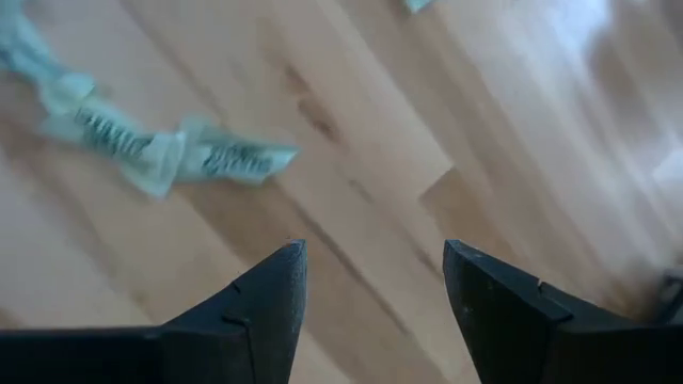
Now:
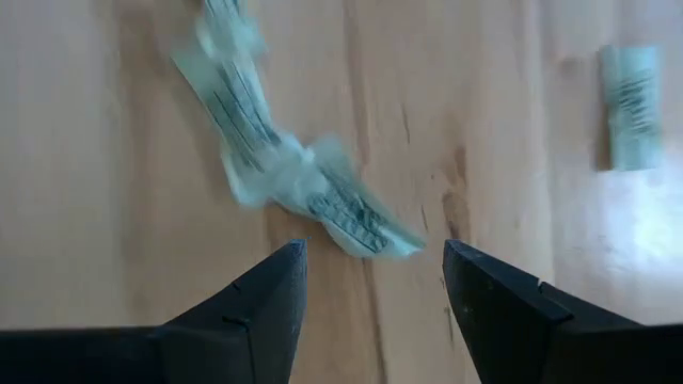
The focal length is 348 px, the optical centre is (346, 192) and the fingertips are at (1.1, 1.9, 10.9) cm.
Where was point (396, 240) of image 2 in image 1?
[276, 155]
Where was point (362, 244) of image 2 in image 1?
[254, 172]
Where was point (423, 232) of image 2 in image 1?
[293, 139]
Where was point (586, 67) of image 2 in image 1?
out of view
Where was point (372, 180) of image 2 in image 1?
[237, 124]
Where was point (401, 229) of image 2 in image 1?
[277, 147]
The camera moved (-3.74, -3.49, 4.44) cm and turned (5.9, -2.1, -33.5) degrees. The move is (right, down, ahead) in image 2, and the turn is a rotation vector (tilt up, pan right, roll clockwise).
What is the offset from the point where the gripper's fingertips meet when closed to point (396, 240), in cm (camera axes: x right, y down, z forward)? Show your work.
Match in image 1: (276, 155)
Lens distortion: small
Without the rotation = (276, 155) rotated by (-5.9, 2.1, 33.5) degrees = (311, 161)
Disparity in x = 311 - 396 = -85 px
Pixels from centre = 311 - 346 = -35 px
Depth = (focal length * move right - pixels from centre * move ahead) / disparity = (348 * (-3.74) - (-35) * 4.44) / (-85) = (-1301.52 - (-155.4)) / (-85) = -1146.12 / (-85) = 13.5 cm
Right of the camera = (x - centre x) * depth / focal length = (396 - 346) * 13.5 / 348 = 1.9 cm
Down from the camera = (y - centre y) * depth / focal length = (240 - 192) * 13.5 / 348 = 1.9 cm
Offset = (right, down, depth) - fingertips = (1.9, 1.9, 13.5) - (1.1, 1.9, 10.9) = (0.8, 0.0, 2.6) cm
Would the fingertips close on that exact spot? no
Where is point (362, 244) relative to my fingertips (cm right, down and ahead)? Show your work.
Match in image 1: (254, 172)
Lens distortion: small
Without the rotation = (254, 172) rotated by (-5.9, 2.1, 33.5) degrees = (283, 163)
Disparity in y = 163 - 244 = -81 px
Pixels from centre = 163 - 192 = -29 px
Depth = (focal length * move down - pixels from centre * move ahead) / disparity = (348 * (-3.49) - (-29) * 4.44) / (-81) = (-1214.52 - (-128.76)) / (-81) = -1085.76 / (-81) = 13.4 cm
Right of the camera = (x - centre x) * depth / focal length = (362 - 346) * 13.4 / 348 = 0.6 cm
Down from the camera = (y - centre y) * depth / focal length = (244 - 192) * 13.4 / 348 = 2.0 cm
Offset = (right, down, depth) - fingertips = (0.6, 2.0, 13.4) - (1.1, 1.9, 10.9) = (-0.5, 0.1, 2.5) cm
Would the fingertips close on that exact spot? no
